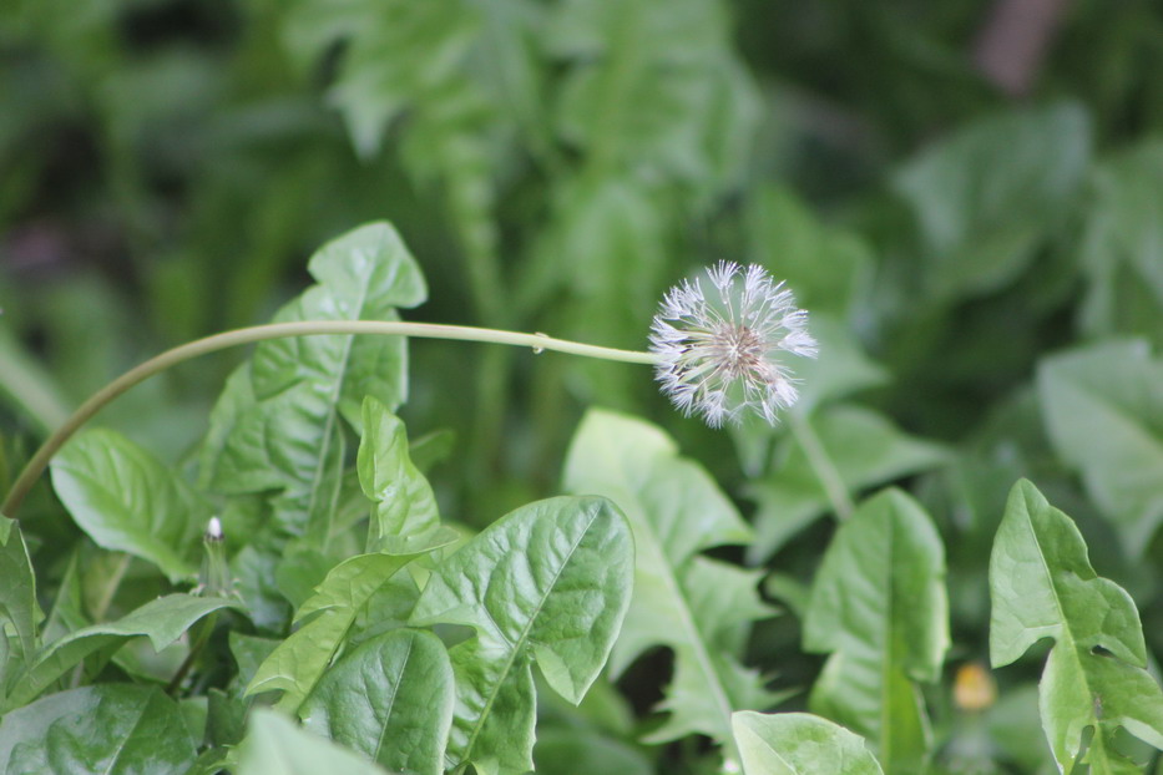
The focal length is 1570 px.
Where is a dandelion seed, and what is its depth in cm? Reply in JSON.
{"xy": [729, 344], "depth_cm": 36.3}
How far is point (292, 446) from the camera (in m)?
0.398
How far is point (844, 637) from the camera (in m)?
0.415
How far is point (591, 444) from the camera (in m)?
0.432
